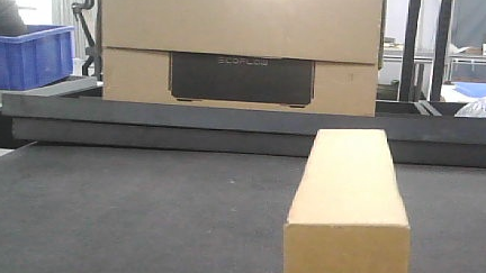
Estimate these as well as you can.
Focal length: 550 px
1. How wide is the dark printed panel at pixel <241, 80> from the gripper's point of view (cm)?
7.4 cm
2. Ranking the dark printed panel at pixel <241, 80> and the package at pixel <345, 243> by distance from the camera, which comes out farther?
The dark printed panel
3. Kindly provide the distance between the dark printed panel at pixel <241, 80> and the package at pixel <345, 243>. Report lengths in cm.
73.0 cm
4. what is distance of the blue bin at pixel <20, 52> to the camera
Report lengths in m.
1.474 m
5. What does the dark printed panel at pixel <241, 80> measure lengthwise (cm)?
23.5 cm
